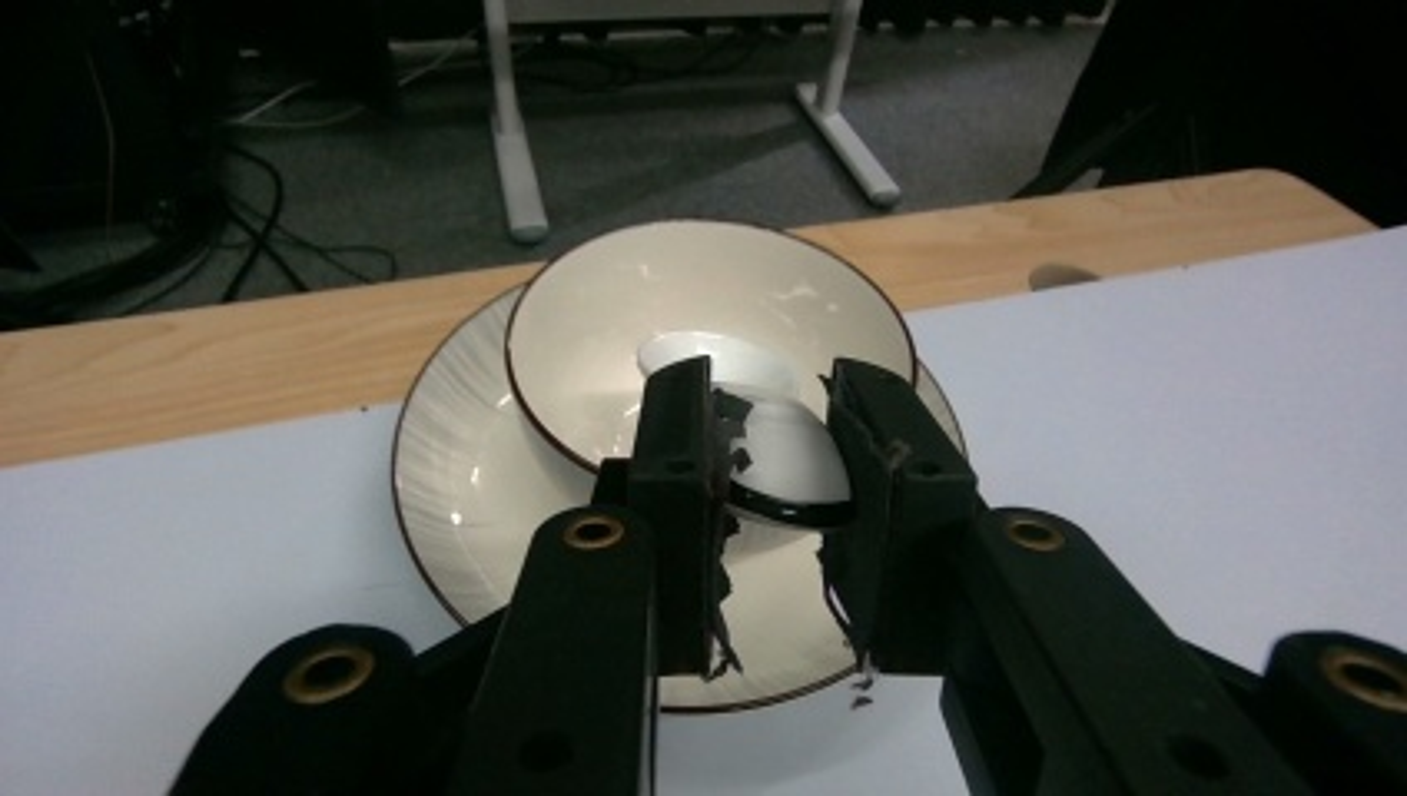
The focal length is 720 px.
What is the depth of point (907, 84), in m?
1.902
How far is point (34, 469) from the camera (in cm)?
23.7
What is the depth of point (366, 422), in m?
0.261
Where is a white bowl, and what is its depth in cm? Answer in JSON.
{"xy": [701, 276], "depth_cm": 24.2}
